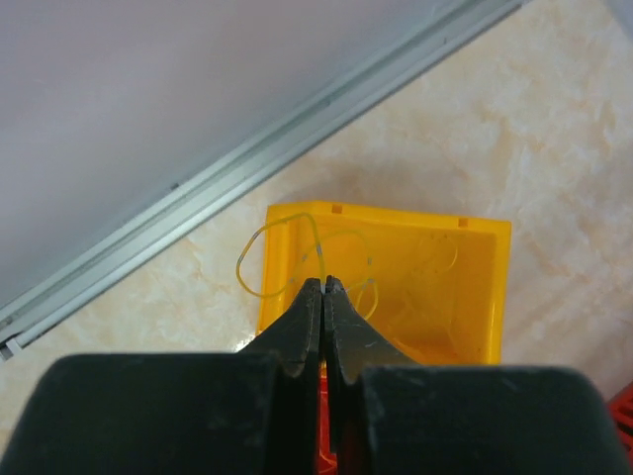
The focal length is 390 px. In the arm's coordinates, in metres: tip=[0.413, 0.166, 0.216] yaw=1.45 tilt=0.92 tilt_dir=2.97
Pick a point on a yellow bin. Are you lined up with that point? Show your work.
Yellow bin: at (436, 267)
Spot straight below the gripper: (313, 271)
Error right in the picture ≈ 0.109 m
Error up in the picture ≈ 0.003 m
Picture right, in the arm's axes = (cos(yaw), sin(yaw)) = (cos(1.45), sin(1.45)) = (0.121, 0.993)
Picture up, in the arm's axes = (-sin(yaw), cos(yaw)) = (-0.993, 0.121)
Move = error right * picture right + error up * picture up = 0.109 * (0.121, 0.993) + 0.003 * (-0.993, 0.121) = (0.010, 0.109) m
New position = tip + move = (0.413, 0.166) + (0.010, 0.109) = (0.423, 0.275) m
Distance to move = sqrt(0.010^2 + 0.109^2) = 0.109 m
Lined up (within 0.02 m)? 0.109 >= 0.02, so no
